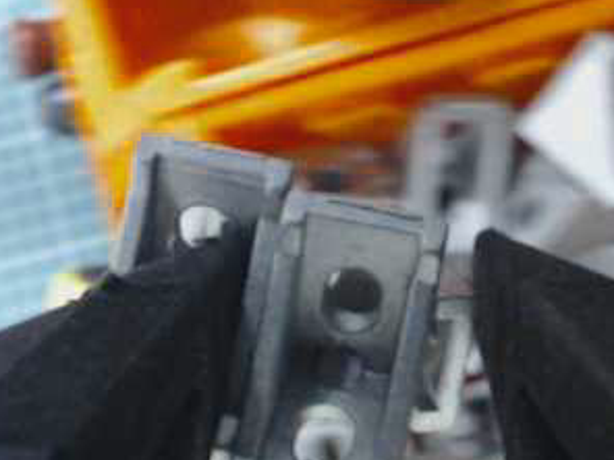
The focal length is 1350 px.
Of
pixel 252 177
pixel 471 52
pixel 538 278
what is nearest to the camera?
pixel 538 278

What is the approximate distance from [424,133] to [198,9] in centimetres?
8.7

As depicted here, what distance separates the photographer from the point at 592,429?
0.348 ft

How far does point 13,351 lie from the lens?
0.358ft

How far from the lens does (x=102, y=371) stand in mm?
105

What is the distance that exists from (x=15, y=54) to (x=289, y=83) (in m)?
0.15

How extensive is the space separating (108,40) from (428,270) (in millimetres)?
186

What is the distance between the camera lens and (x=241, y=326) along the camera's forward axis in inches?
5.77

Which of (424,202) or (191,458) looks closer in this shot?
(191,458)

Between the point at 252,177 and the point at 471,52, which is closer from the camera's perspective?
the point at 252,177

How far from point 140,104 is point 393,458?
15.8 centimetres

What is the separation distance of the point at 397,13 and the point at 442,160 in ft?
0.18

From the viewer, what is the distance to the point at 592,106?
0.945 ft

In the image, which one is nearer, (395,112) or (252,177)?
(252,177)

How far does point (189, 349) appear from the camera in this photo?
0.417ft

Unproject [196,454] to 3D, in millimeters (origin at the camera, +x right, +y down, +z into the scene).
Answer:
(-11, 23, 139)

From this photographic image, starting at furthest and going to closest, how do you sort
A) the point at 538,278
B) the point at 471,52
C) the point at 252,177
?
the point at 471,52 → the point at 252,177 → the point at 538,278

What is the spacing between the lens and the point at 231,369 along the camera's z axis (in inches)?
5.85

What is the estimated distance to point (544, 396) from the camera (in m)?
0.12

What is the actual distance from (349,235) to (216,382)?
0.02 meters

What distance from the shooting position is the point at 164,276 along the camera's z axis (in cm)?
13.4

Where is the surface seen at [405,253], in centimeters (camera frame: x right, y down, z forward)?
(1.1, 0.3, 14.8)

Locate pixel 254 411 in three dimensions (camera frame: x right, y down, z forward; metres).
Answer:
(-0.006, 0.019, 0.144)
